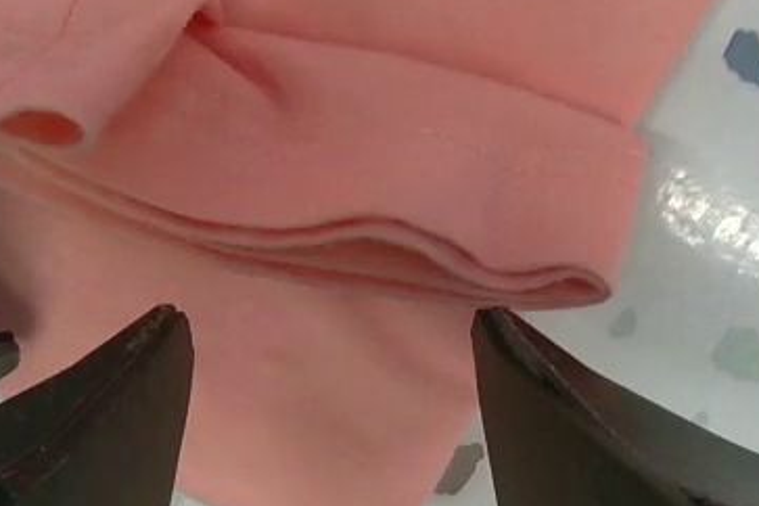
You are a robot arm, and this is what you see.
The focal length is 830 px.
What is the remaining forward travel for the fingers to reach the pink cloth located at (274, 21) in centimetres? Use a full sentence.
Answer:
Looking down the gripper's axis, the fingertips are behind the pink cloth by 5.6 cm.
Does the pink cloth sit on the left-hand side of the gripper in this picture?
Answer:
Yes
